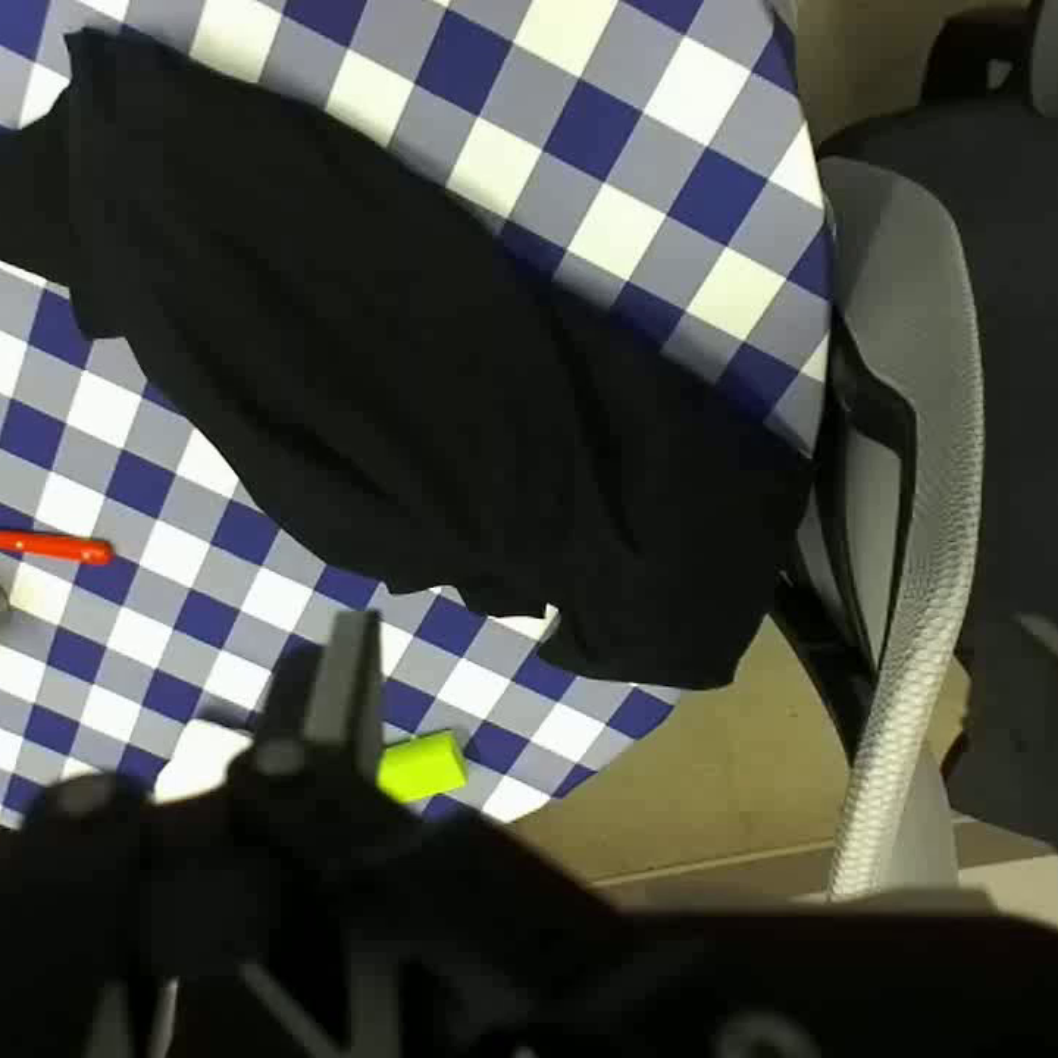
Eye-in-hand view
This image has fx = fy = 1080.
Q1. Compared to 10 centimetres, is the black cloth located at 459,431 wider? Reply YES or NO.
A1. YES

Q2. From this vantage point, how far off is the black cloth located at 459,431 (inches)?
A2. 25.6 inches

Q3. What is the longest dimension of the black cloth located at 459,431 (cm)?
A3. 53.3 centimetres

